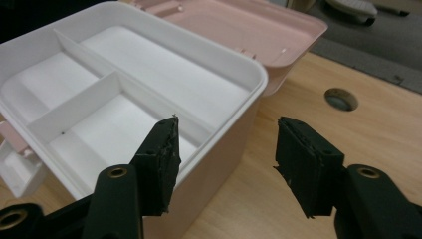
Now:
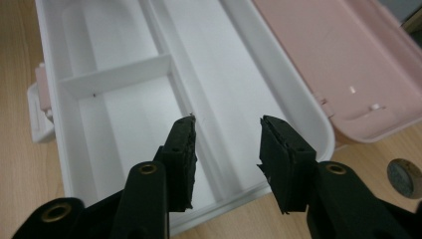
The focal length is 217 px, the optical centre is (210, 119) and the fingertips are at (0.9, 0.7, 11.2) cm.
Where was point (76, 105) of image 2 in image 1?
[49, 147]
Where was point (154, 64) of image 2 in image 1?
[103, 85]
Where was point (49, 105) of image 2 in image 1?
[25, 145]
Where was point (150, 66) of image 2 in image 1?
[100, 88]
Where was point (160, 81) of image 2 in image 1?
[118, 99]
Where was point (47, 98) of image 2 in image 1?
[20, 141]
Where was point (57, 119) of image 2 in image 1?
[40, 151]
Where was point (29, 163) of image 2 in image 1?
out of view
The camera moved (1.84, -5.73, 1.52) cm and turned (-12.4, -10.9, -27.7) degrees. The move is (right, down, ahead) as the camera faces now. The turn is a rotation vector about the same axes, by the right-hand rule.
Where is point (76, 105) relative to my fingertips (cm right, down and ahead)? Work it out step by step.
In image 1: (49, 147)
Lens distortion: small
Without the rotation = (49, 147) rotated by (12.4, 10.9, 27.7) degrees = (116, 38)
Disparity in y = 38 - 105 = -67 px
Pixels from centre = 38 - 119 = -81 px
Depth = (focal length * move down - pixels from centre * move ahead) / disparity = (217 * (-5.73) - (-81) * 1.52) / (-67) = (-1243.41 - (-123.12)) / (-67) = -1120.29 / (-67) = 16.7 cm
Right of the camera = (x - centre x) * depth / focal length = (76 - 210) * 16.7 / 217 = -10.3 cm
Down from the camera = (y - centre y) * depth / focal length = (105 - 119) * 16.7 / 217 = -1.1 cm
From the fingertips = (right, down, depth) - fingertips = (-10.3, -1.1, 16.7) - (0.9, 0.7, 11.2) = (-11.2, -1.8, 5.5) cm
Between the fingers? no
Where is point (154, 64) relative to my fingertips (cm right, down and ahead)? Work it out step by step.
In image 1: (103, 85)
Lens distortion: small
Without the rotation = (103, 85) rotated by (12.4, 10.9, 27.7) degrees = (182, 2)
Disparity in y = 2 - 64 = -62 px
Pixels from centre = 2 - 119 = -117 px
Depth = (focal length * move down - pixels from centre * move ahead) / disparity = (217 * (-5.73) - (-117) * 1.52) / (-62) = (-1243.41 - (-177.84)) / (-62) = -1065.57 / (-62) = 17.2 cm
Right of the camera = (x - centre x) * depth / focal length = (154 - 210) * 17.2 / 217 = -4.4 cm
Down from the camera = (y - centre y) * depth / focal length = (64 - 119) * 17.2 / 217 = -4.4 cm
From the fingertips = (right, down, depth) - fingertips = (-4.4, -4.4, 17.2) - (0.9, 0.7, 11.2) = (-5.3, -5.1, 6.0) cm
Between the fingers? no
